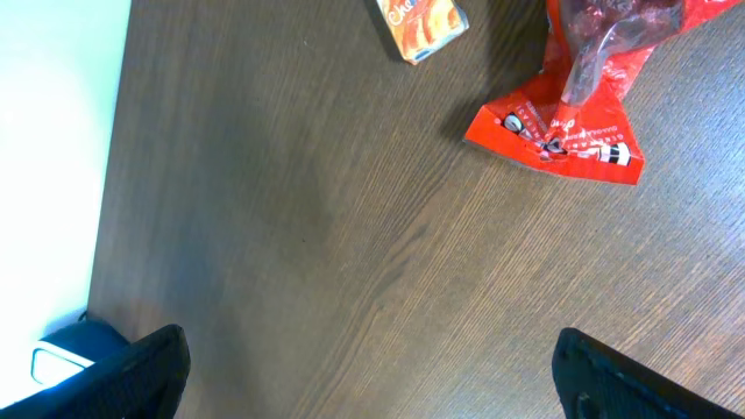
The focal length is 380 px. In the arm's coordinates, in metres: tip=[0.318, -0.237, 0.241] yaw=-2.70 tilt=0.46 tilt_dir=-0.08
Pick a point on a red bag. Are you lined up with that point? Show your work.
Red bag: pixel (557, 127)
Where the gripper would land: (487, 195)
Gap right in the picture ≈ 0.045 m
Gap up in the picture ≈ 0.056 m
Picture right, in the arm's axes = (cos(yaw), sin(yaw)) = (cos(-2.70), sin(-2.70)) = (-0.904, -0.427)
Picture up, in the arm's axes = (-sin(yaw), cos(yaw)) = (0.427, -0.904)
Move = gap right × picture right + gap up × picture up = 0.045 × (-0.904, -0.427) + 0.056 × (0.427, -0.904) = (-0.017, -0.070) m
New position = tip + move = (0.318, -0.237) + (-0.017, -0.070) = (0.301, -0.307) m
Length of the move = √((-0.017)² + (-0.070)²) = 0.072 m
Lined up (within 0.02 m)? 0.072 ≥ 0.02, so no
